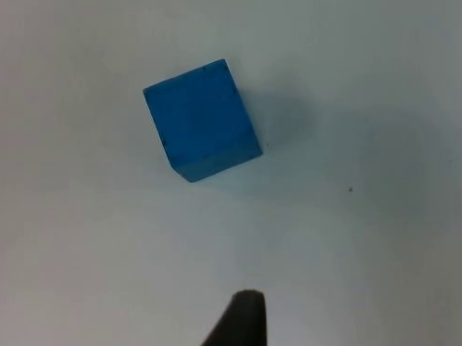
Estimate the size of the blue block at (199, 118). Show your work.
Actual size ≈ 6.2 cm
Edges: (182, 74), (221, 170)
Apparent size = √((221 − 182)² + (170 − 74)²) = 104 px
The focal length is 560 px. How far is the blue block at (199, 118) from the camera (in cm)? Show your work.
Depth = focal length × actual size / apparent size = 560 × 6.2 / 104 = 33.4 cm
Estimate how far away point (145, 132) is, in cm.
36.5
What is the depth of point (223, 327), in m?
0.10
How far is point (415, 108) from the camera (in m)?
0.36
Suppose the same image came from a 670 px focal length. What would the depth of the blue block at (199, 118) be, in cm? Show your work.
Depth = focal length × actual size / apparent size = 670 × 6.2 / 104 = 39.9 cm
